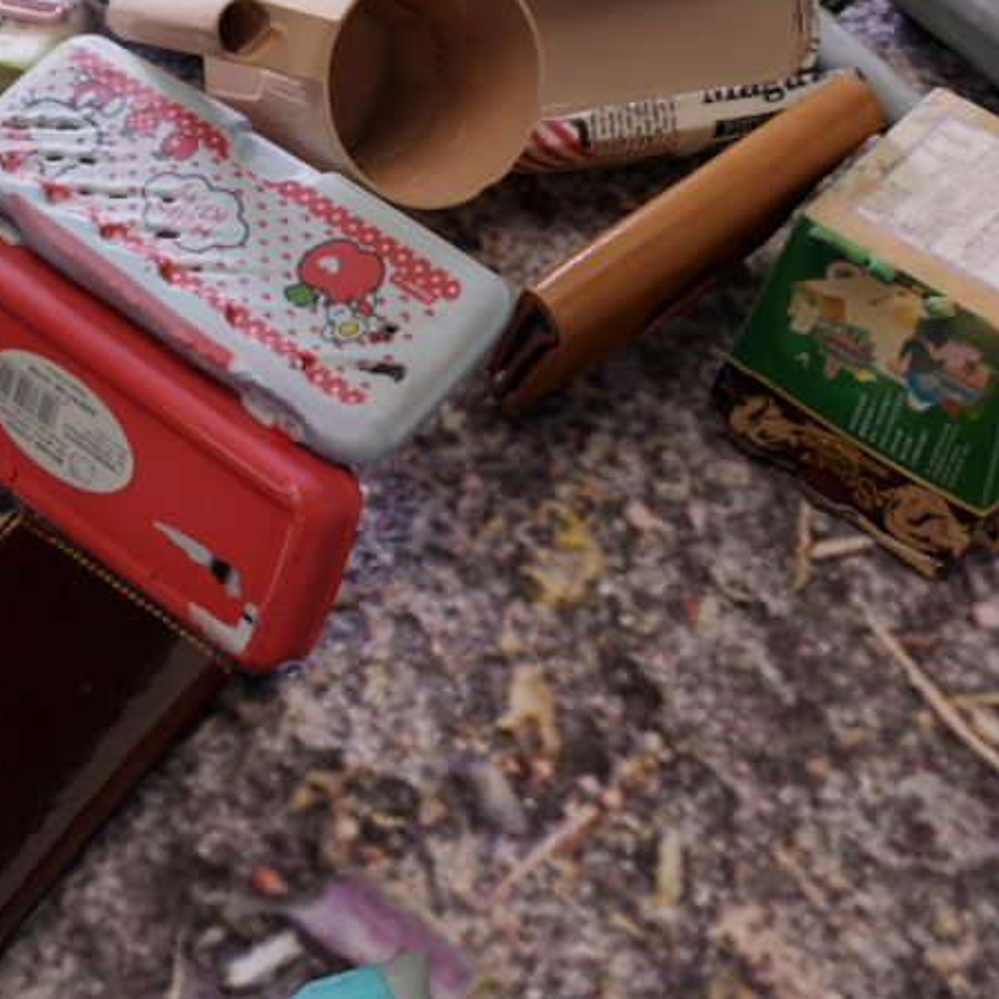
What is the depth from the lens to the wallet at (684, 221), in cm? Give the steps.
Edge pixels: (491, 379), (882, 106)
Physical size across the view ≈ 15.8 cm
Apparent size = sqrt((882 - 491)^2 + (379 - 106)^2) = 477 px
Focal length ≈ 2050 px
Depth = focal length * physical size / apparent size = 2050 * 15.8 / 477 = 67.9 cm
